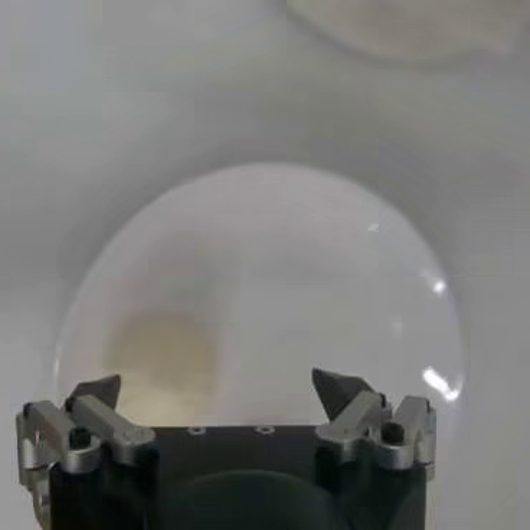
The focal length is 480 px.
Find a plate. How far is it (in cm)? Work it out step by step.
Location: (310, 275)
Opposite edges: (81, 284), (456, 313)
Apparent size = sqrt((456 - 81)**2 + (313 - 284)**2) = 376 px
Physical size ~ 28.8 cm
Depth = focal length * physical size / apparent size = 480 * 28.8 / 376 = 36.8 cm
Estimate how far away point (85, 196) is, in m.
0.34
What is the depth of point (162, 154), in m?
0.34
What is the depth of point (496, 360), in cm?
41.7
